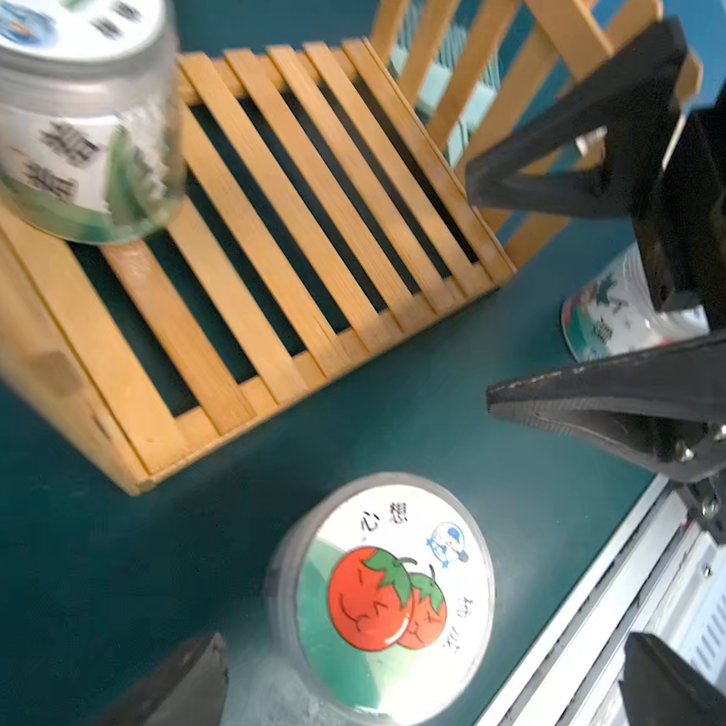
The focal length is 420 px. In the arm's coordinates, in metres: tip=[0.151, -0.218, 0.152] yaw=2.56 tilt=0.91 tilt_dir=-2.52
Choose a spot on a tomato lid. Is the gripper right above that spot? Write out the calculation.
Tomato lid: pixel (383, 600)
Spot straight below the gripper: (352, 621)
Offset right in the picture: about 0.011 m
Offset up in the picture: about 0.006 m
Picture right, in the arm's axes = (cos(yaw), sin(yaw)) = (cos(2.56), sin(2.56)) = (-0.836, 0.549)
Picture up, in the arm's axes = (-sin(yaw), cos(yaw)) = (-0.549, -0.836)
Move = offset right * picture right + offset up * picture up = 0.011 * (-0.836, 0.549) + 0.006 * (-0.549, -0.836) = (-0.012, 0.001) m
New position = tip + move = (0.151, -0.218) + (-0.012, 0.001) = (0.139, -0.217) m
Length of the move = sqrt((-0.012)^2 + 0.001^2) = 0.012 m
Lined up (within 0.02 m)? 0.012 < 0.02, so yes
